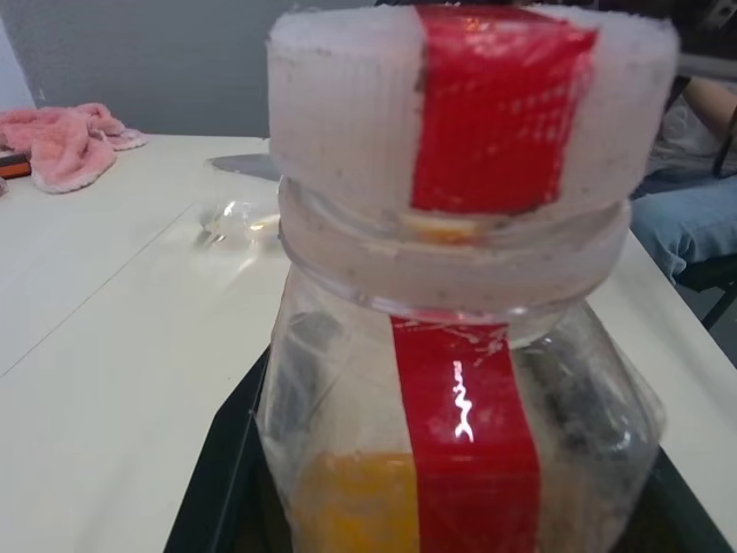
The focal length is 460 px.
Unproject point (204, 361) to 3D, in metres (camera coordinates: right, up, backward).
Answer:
(-0.094, -0.046, -0.259)

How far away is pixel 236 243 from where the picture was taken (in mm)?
373

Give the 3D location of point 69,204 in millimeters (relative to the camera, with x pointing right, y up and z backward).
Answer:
(-302, 76, -453)

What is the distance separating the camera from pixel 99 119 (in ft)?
1.932

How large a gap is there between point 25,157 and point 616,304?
2.058 ft

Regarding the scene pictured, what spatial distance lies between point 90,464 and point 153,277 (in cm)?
16.2

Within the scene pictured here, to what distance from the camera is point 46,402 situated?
9.23 inches

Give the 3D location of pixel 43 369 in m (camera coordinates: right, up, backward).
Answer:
(-0.186, -0.051, -0.256)

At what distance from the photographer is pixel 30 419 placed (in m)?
0.225

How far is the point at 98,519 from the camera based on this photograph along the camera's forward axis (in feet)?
0.598

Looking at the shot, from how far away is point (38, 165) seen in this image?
19.84 inches

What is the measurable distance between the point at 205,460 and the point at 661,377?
267 millimetres

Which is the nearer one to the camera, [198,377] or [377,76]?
[377,76]

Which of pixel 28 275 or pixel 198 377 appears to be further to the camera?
pixel 28 275

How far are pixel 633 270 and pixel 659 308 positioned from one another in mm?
44

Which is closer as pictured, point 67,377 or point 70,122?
point 67,377

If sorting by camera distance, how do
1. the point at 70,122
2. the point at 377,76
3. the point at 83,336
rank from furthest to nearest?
the point at 70,122, the point at 83,336, the point at 377,76

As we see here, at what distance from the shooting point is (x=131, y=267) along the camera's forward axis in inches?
13.68

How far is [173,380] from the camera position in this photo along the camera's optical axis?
0.246 meters

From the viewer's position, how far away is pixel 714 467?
0.205 metres

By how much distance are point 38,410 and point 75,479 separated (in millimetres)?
56

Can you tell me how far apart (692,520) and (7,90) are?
934 millimetres

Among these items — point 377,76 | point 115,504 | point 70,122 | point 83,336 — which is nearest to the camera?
point 377,76
